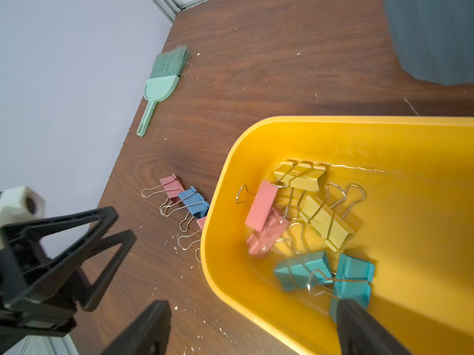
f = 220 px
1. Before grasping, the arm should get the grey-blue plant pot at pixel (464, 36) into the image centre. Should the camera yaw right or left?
right
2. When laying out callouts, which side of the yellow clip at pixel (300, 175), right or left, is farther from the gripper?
right
